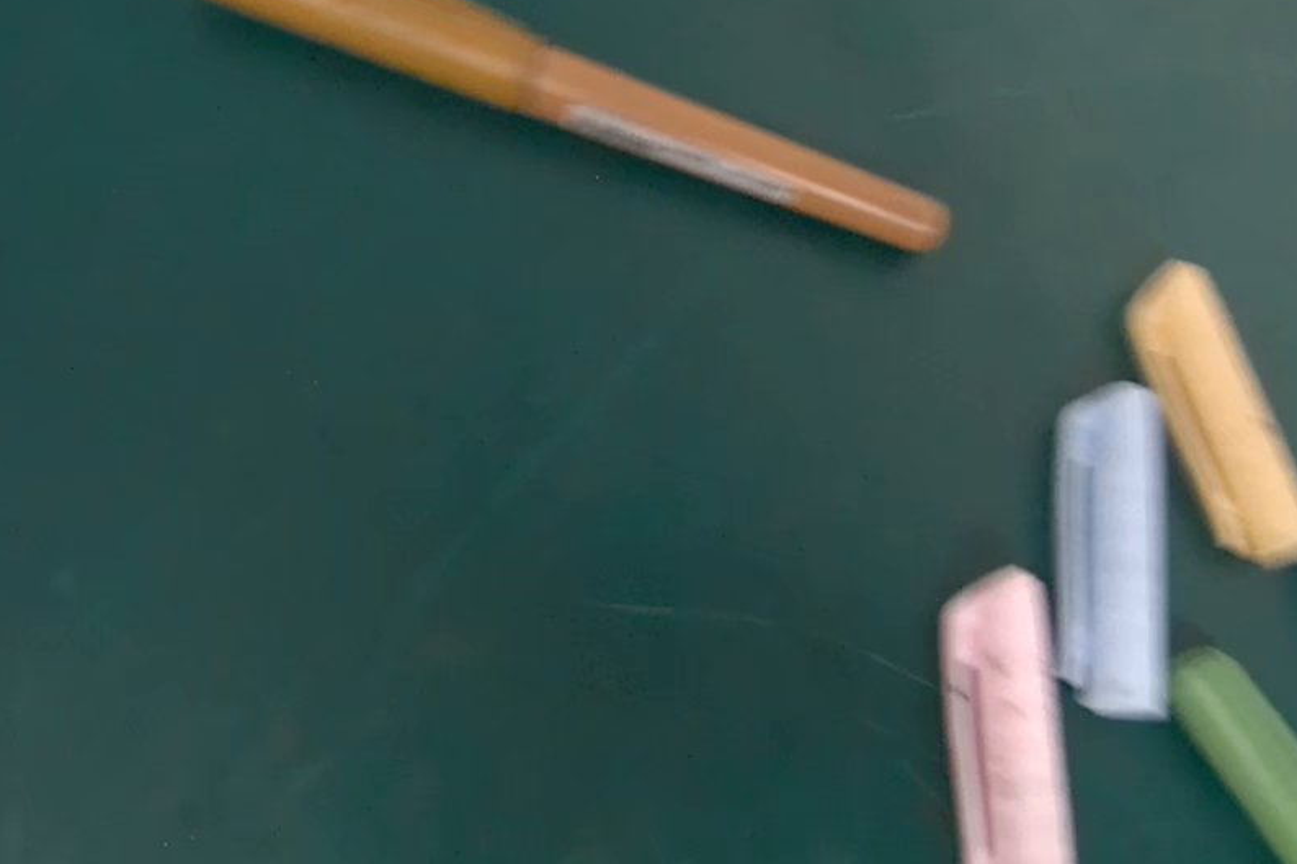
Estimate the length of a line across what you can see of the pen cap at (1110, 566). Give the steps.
Real span ≈ 5.8 cm
Edge pixels: (1108, 386), (1112, 717)
Apparent span = √((1112 - 1108)² + (717 - 386)²) = 331 px
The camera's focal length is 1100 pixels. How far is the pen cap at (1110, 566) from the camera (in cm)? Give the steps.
Depth = focal length · real span / apparent span = 1100 · 5.8 / 331 = 19.3 cm
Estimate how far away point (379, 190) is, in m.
0.191
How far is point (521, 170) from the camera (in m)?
0.199
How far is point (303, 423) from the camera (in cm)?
17.8
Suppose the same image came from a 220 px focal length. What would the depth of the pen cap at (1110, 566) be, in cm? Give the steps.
Depth = focal length · real span / apparent span = 220 · 5.8 / 331 = 3.9 cm
